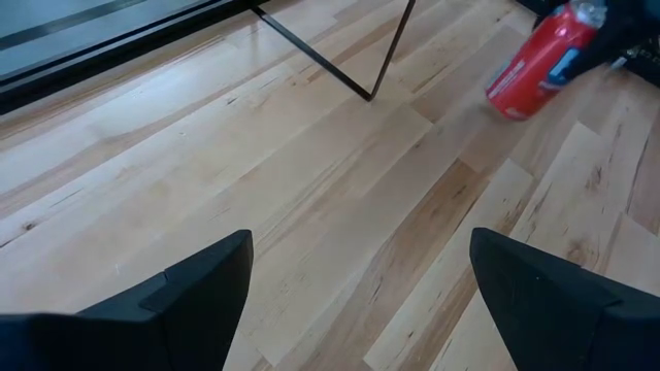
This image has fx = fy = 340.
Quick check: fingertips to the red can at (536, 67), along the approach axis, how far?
Around 26.1cm to go.
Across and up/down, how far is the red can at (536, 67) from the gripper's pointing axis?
Shift 19.6cm to the right and 5.7cm up.
